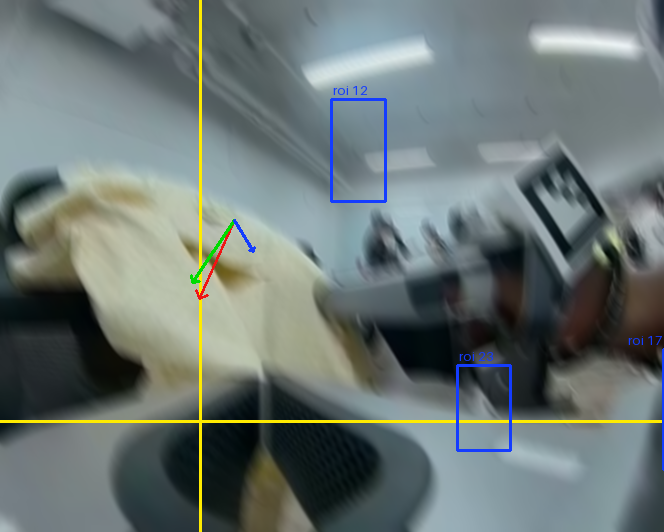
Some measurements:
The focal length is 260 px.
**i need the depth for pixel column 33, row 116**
About 0.89 metres

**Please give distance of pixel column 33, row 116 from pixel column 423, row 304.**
About 2.45 metres

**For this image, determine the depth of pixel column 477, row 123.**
About 5.06 metres

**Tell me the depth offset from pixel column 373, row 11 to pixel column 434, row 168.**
About 3.47 metres

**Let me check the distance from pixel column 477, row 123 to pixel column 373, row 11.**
About 3.84 metres

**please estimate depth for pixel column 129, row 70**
About 1.55 metres

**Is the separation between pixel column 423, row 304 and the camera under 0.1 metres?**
No

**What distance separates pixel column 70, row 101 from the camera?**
About 1.13 metres

